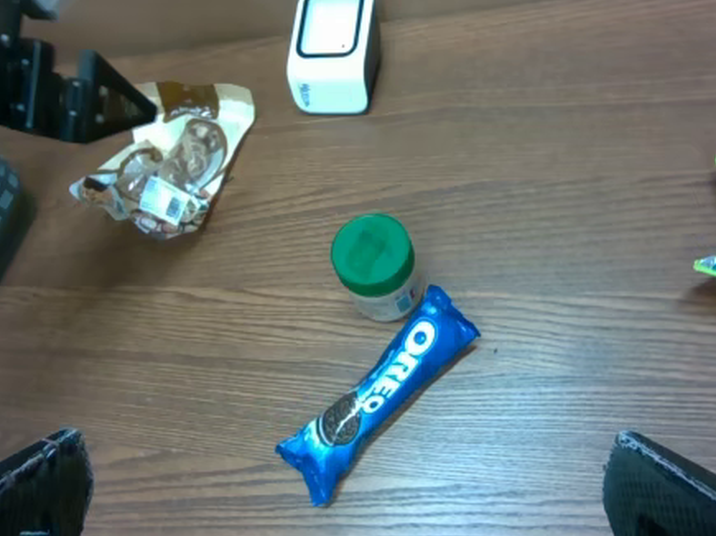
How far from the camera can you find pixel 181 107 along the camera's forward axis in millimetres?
636

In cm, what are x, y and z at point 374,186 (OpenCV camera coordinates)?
(1.7, -8.5, 56.0)

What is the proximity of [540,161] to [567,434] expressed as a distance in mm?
259

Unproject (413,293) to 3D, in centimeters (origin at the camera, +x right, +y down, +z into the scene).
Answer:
(4.8, 2.2, 46.3)

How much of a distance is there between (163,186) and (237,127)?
0.391 ft

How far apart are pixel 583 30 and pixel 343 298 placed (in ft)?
1.315

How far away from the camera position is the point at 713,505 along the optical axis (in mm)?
70

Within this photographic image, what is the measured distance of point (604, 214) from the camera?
485 mm

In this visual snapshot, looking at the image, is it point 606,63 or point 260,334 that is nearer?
point 260,334

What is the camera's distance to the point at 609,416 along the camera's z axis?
1.346ft

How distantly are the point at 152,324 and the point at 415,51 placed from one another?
434 millimetres

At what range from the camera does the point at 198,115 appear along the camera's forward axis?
63.1 cm

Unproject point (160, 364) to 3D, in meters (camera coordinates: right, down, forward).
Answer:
(-0.196, 0.095, 0.524)

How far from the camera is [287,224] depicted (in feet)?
1.850

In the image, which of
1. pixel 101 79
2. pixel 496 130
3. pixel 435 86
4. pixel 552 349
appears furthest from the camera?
pixel 435 86

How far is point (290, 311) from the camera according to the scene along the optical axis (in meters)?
0.516

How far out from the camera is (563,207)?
498 mm

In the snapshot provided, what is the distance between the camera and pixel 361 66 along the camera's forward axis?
0.560 metres

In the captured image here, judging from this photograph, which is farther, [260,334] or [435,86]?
[435,86]

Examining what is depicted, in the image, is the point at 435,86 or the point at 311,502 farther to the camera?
the point at 435,86

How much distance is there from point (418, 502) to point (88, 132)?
37.8 cm

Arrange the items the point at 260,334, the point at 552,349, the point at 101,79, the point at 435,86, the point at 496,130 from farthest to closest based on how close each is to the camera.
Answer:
the point at 435,86 → the point at 496,130 → the point at 260,334 → the point at 552,349 → the point at 101,79

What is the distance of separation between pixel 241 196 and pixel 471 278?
27.4cm
